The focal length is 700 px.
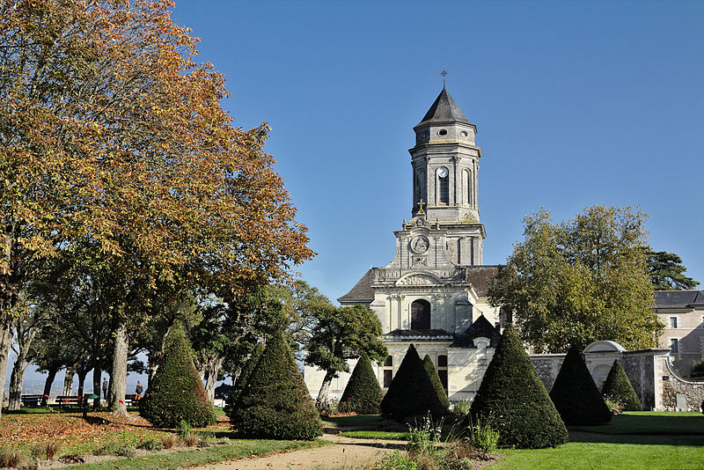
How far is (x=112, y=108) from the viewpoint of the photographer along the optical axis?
61.1 feet

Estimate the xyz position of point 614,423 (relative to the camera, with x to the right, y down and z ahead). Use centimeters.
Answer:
(806, 579, 2153)

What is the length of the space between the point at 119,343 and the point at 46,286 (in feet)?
30.9

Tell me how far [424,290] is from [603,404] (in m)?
38.7

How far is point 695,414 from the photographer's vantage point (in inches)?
1018

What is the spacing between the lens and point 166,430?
778 inches

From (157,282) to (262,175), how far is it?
4667 mm

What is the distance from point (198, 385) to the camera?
21.0 m

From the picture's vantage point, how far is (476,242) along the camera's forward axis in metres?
68.6

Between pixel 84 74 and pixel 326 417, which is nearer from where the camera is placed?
pixel 84 74

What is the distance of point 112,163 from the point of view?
17703mm

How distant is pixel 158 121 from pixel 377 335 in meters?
31.8

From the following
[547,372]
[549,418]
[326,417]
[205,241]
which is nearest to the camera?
[549,418]

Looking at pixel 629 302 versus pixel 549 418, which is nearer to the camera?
pixel 549 418

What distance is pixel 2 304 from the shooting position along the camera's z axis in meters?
17.8

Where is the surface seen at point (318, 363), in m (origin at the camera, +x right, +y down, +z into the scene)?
(-2.07, 7.88, 42.91)

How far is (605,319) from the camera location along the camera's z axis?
1592 inches

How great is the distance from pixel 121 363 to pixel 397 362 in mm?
35652

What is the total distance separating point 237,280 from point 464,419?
8.14 meters

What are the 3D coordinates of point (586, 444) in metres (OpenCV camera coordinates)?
(5.21, 4.66, 15.59)

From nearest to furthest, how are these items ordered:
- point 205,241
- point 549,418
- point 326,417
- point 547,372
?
point 549,418
point 205,241
point 326,417
point 547,372

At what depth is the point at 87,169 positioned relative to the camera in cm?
1583
